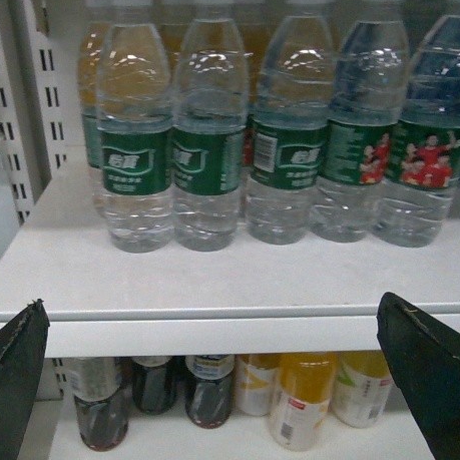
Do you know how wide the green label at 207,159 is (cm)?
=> 6 cm
